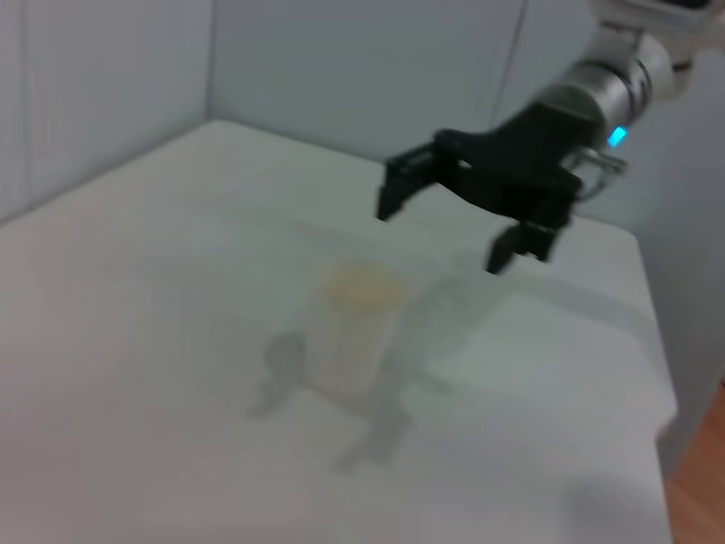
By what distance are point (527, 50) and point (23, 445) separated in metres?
0.686

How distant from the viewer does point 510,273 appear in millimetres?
721

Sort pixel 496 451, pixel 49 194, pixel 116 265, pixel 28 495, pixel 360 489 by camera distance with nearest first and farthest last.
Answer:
1. pixel 28 495
2. pixel 360 489
3. pixel 496 451
4. pixel 116 265
5. pixel 49 194

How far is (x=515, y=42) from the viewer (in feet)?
2.702

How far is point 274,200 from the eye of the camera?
76.4 centimetres

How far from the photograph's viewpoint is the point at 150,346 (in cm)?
50.0

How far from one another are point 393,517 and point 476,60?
0.606 m

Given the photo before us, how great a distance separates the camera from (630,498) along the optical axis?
18.21 inches

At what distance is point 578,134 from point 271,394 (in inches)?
10.37

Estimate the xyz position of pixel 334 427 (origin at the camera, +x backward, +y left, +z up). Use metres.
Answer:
(-0.463, 0.014, -0.102)

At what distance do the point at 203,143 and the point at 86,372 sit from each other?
1.531 ft

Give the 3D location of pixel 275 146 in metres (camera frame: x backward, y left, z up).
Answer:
(-0.912, 0.105, 0.170)

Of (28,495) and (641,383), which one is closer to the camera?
(28,495)

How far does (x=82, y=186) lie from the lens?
0.699 metres

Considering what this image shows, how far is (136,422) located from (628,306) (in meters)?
0.502

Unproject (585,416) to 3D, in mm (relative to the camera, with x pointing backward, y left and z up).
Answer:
(-532, -176, -108)

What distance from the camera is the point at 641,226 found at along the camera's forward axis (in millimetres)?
864

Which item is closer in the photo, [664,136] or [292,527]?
[292,527]

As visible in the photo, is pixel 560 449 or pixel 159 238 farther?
pixel 159 238

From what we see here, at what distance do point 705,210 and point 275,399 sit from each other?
61.5 cm

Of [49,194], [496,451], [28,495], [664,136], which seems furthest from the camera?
[664,136]

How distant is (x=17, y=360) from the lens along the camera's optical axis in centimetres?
45.9

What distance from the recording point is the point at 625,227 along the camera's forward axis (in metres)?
0.870
